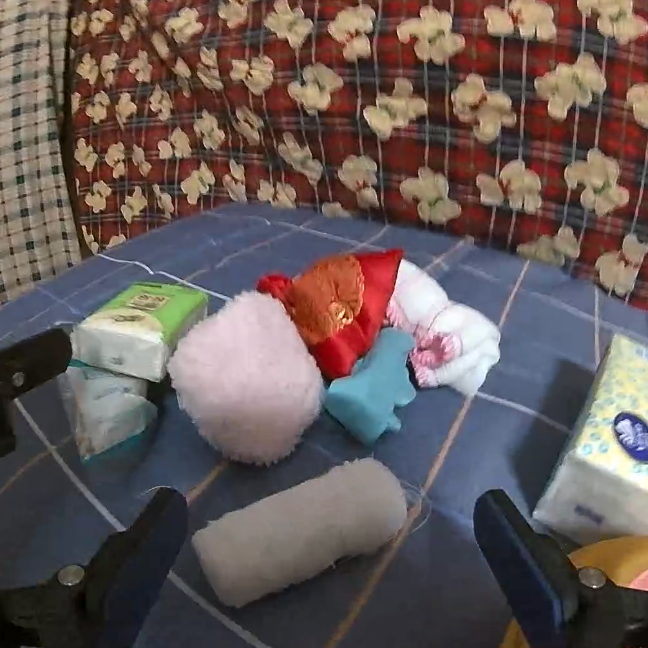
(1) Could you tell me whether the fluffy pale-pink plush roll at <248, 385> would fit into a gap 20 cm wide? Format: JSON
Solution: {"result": true}
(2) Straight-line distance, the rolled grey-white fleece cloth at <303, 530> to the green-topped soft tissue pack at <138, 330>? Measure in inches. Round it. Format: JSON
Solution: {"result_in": 4}
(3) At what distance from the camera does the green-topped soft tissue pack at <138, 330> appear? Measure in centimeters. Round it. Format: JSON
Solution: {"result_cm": 17}
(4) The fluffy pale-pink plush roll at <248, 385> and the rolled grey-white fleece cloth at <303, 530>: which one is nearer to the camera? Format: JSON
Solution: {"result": "rolled grey-white fleece cloth"}
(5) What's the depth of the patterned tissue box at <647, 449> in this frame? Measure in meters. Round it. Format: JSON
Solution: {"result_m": 0.12}
